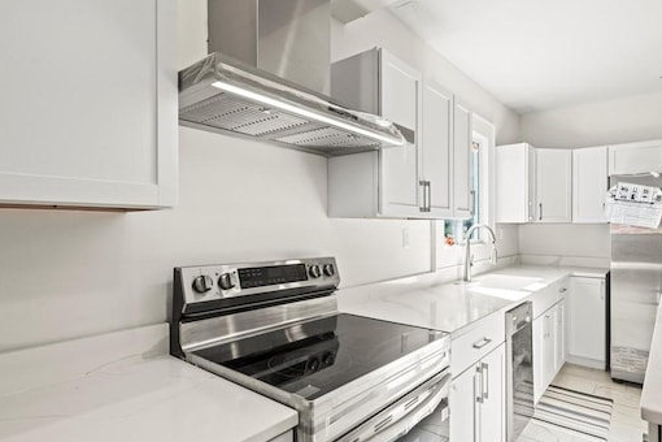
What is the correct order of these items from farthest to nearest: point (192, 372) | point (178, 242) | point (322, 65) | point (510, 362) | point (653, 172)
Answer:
point (653, 172) → point (510, 362) → point (322, 65) → point (178, 242) → point (192, 372)

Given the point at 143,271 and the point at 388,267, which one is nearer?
the point at 143,271

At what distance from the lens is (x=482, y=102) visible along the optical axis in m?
3.70

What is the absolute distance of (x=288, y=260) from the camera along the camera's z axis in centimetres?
164

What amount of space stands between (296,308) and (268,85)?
0.92 meters

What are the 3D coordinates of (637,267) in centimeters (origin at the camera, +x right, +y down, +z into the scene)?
(255, 38, 299)

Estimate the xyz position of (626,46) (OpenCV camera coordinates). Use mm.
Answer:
(2230, -1315, 2777)

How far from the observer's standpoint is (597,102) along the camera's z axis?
4004 millimetres

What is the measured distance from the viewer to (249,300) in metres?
1.48

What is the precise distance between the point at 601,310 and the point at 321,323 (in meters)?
3.02

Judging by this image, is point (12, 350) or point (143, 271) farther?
point (143, 271)

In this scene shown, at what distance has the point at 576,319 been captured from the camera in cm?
343

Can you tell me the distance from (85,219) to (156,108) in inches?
17.7

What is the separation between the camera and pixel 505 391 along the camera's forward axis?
2030 mm

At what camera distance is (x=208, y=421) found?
33.3 inches

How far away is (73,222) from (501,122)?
4.10 metres

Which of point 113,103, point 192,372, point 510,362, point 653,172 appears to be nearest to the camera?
point 113,103

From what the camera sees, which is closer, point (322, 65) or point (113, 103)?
point (113, 103)

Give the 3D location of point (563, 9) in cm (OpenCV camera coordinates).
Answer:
(147, -133, 236)

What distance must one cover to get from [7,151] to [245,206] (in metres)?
0.87

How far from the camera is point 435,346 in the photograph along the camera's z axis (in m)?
1.36

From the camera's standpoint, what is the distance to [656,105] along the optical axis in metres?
3.69

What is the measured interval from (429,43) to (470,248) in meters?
1.69
